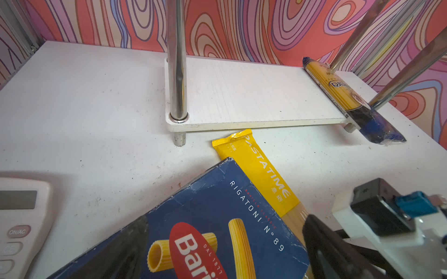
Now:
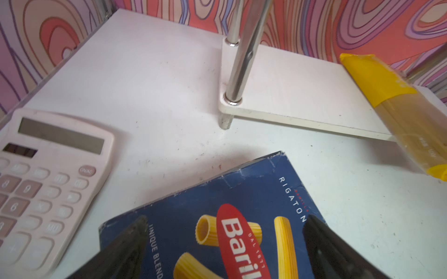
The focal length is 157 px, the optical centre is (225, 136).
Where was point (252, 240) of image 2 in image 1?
[208, 250]
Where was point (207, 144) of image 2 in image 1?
[164, 164]
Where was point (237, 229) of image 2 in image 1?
[192, 244]
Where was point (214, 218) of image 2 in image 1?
[167, 241]
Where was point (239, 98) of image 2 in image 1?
[185, 115]
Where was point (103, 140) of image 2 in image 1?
[35, 192]
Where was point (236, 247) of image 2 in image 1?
[192, 262]
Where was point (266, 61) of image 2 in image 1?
[210, 73]
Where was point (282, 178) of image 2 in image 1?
[232, 182]
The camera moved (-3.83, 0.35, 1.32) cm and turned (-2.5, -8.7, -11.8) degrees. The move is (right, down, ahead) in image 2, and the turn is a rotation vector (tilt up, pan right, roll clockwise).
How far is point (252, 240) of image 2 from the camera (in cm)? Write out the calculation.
Match in image 1: (208, 250)
Lens distortion: small, but non-square pixels can throw off triangulation
Depth by eye ≈ 14.4 cm
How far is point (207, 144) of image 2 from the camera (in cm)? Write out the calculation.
Match in image 1: (164, 164)
Lens distortion: small
Corrected for the turn = (164, 164) rotated by (2.5, 8.7, 11.8) degrees = (187, 146)
Disparity in x = 187 − 207 = -20 px
Pixels from centre = 187 − 225 = -38 px
Depth = (focal length × move right − pixels from centre × move ahead) ÷ disparity = (157 × (-3.83) − (-38) × 1.32) ÷ (-20) = (-601.31 − (-50.16)) ÷ (-20) = -551.15 ÷ (-20) = 27.6 cm
